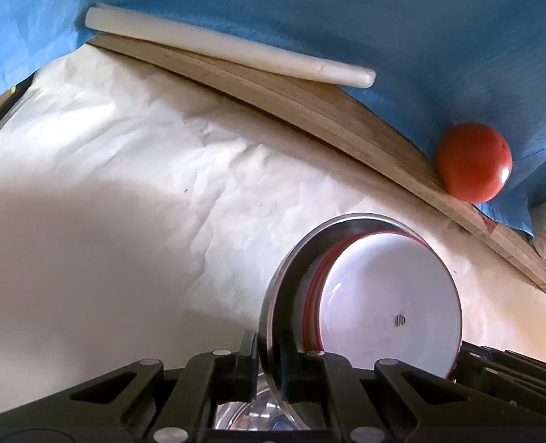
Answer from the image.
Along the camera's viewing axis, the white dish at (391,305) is 15.4 centimetres out.
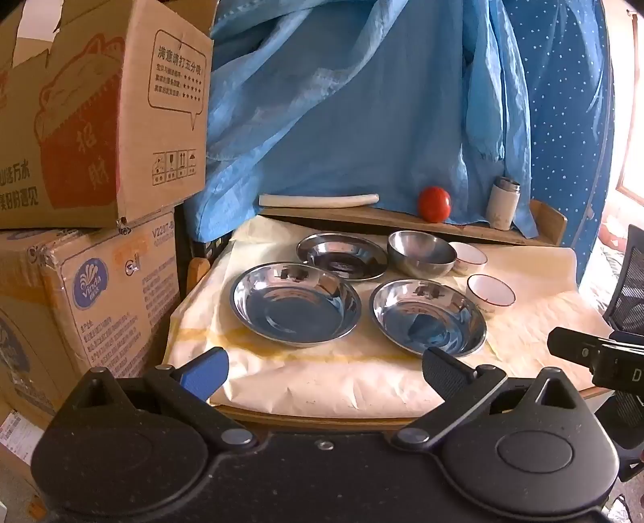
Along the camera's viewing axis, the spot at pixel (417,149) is 52.2 centimetres out.
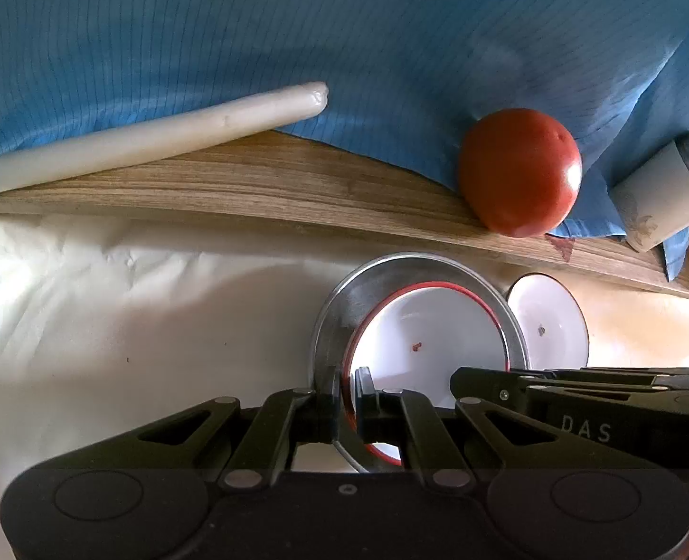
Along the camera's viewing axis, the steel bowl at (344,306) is 17.3 centimetres out.
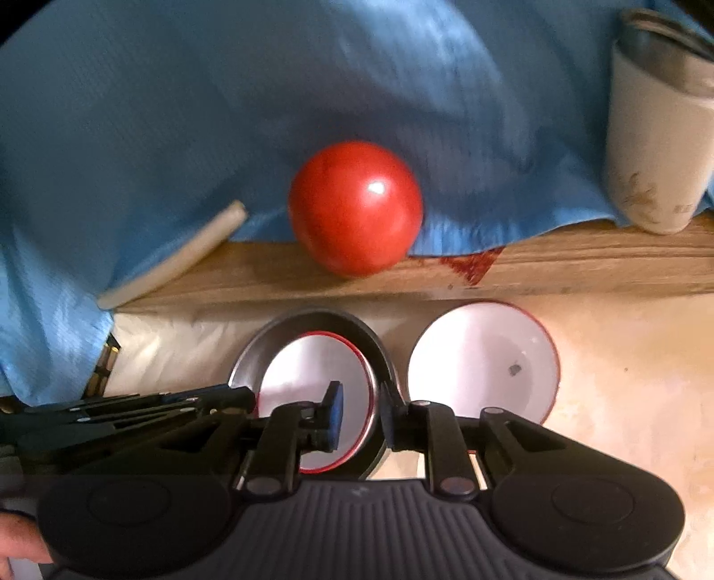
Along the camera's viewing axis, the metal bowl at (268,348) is 21.7 centimetres out.
